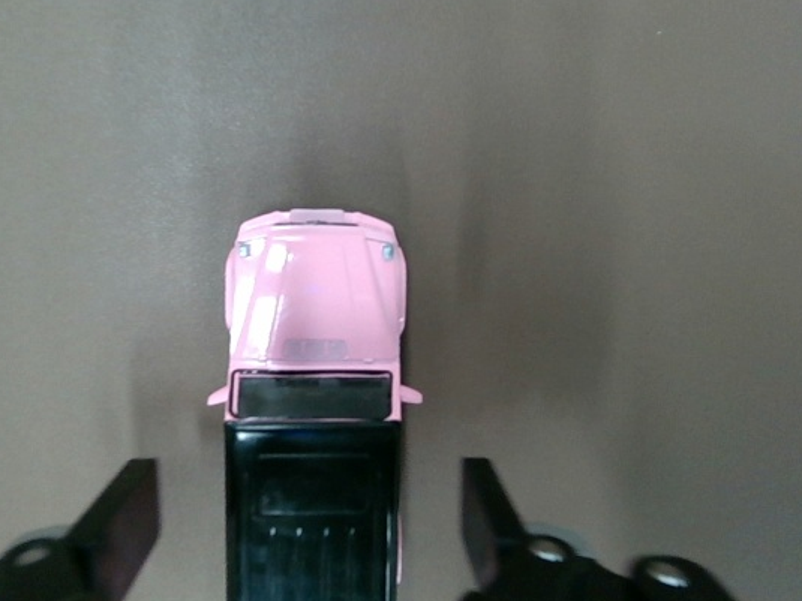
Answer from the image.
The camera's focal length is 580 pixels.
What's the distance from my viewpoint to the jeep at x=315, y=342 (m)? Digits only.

0.153

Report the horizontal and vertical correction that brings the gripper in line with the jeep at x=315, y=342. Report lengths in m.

right by 0.002, up by 0.041

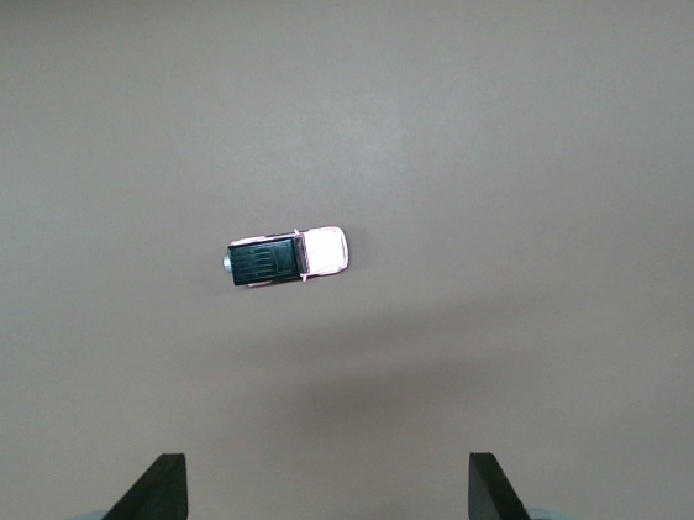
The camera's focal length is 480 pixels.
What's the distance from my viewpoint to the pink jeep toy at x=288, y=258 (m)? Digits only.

0.501

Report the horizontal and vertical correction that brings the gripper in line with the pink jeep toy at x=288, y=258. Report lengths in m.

left by 0.065, up by 0.057

